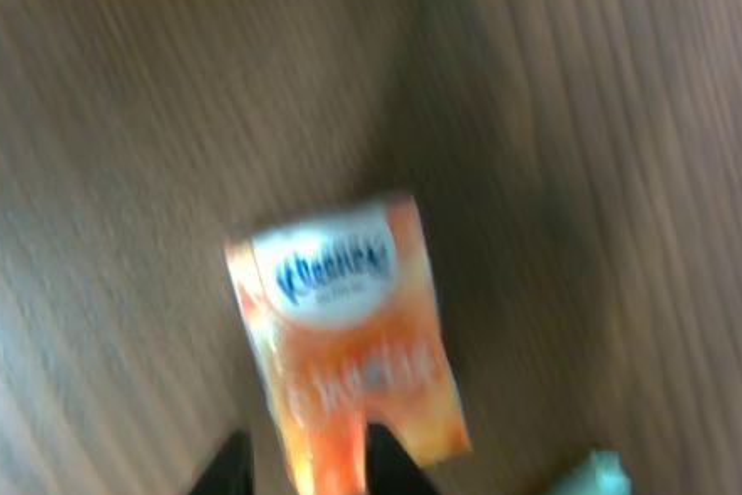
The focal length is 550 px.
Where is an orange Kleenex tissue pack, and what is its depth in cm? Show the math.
Pixel: (330, 273)
Edge pixels: (263, 379), (438, 330)
Size in the image = √((438 - 263)² + (379 - 330)²) = 182 px
Physical size ≈ 4.9 cm
Distance from the camera = focal length × physical size / size in the image = 550 × 4.9 / 182 = 14.8 cm
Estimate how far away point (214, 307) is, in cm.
16.2
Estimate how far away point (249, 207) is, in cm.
16.2
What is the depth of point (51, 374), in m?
0.150
